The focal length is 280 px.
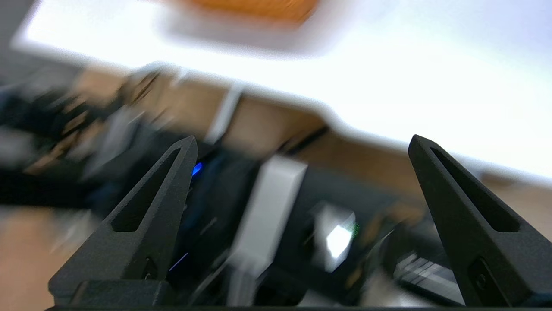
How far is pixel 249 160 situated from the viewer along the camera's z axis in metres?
0.420

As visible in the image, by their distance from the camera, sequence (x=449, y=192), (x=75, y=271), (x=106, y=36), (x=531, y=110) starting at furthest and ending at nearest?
(x=106, y=36) > (x=531, y=110) > (x=449, y=192) > (x=75, y=271)

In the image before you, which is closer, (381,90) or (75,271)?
(75,271)

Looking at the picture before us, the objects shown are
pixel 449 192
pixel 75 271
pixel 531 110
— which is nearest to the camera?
pixel 75 271

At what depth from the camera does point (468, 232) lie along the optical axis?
0.082 meters

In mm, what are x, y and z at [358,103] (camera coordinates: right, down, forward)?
(153, -89, 392)

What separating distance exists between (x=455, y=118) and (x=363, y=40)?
169 millimetres

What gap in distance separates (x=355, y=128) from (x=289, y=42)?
0.172m

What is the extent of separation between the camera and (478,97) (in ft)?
1.145

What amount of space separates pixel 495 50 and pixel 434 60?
74 millimetres

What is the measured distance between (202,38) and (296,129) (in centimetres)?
22.9

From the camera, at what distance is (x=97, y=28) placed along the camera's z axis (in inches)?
22.04

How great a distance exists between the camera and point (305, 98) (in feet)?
1.348

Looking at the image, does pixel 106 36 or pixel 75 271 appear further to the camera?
pixel 106 36

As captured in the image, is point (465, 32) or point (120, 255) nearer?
point (120, 255)

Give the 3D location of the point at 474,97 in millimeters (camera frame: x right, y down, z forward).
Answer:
(295, -90, 350)

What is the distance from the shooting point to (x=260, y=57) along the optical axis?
443 millimetres

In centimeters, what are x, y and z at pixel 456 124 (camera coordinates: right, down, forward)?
(27.0, -5.4, 35.2)

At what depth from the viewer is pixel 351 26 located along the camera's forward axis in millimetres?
412

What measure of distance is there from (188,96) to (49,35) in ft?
1.249

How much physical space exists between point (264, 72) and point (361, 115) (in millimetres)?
161

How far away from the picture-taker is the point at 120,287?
61 millimetres

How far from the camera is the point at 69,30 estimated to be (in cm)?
58.5
